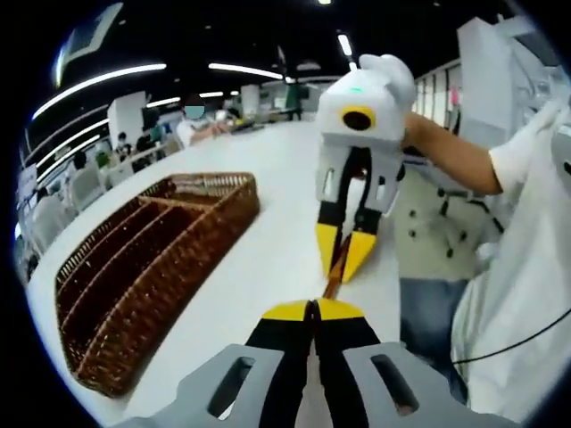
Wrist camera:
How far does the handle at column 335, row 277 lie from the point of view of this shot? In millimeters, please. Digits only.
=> 160
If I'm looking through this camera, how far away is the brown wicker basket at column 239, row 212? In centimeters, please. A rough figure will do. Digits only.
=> 23
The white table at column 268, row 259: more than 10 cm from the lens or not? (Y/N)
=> Y.
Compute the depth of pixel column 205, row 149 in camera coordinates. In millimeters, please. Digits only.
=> 804
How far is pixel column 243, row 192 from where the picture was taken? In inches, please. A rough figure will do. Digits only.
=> 9
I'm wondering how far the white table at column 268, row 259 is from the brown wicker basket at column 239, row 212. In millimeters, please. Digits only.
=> 76
